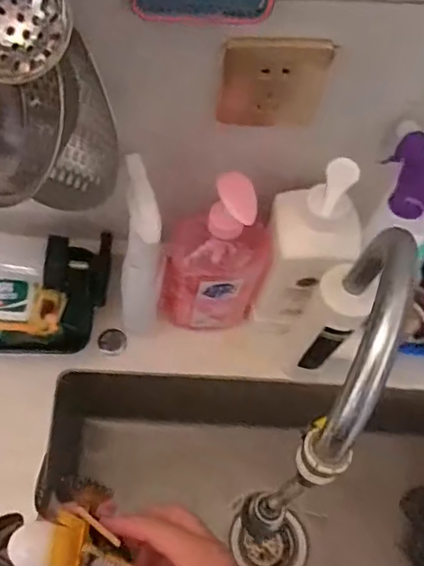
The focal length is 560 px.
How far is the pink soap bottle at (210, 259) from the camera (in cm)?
60.0
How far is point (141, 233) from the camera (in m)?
0.58
